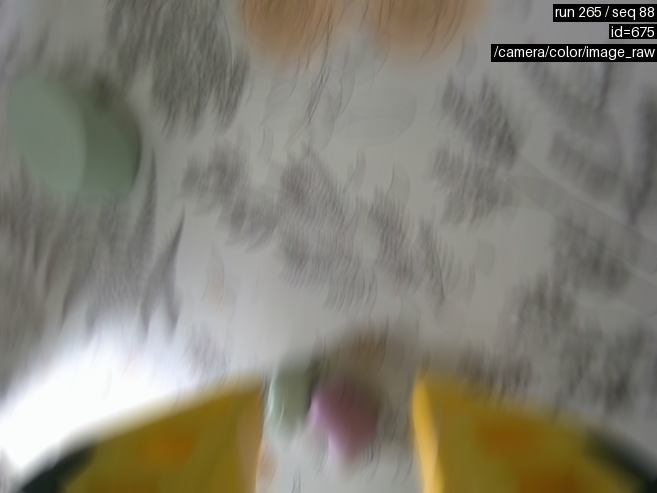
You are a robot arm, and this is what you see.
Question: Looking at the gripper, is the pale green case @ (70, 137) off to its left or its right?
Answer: Easy: left.

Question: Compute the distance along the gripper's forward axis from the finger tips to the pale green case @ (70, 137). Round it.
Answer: Around 3 inches to go.

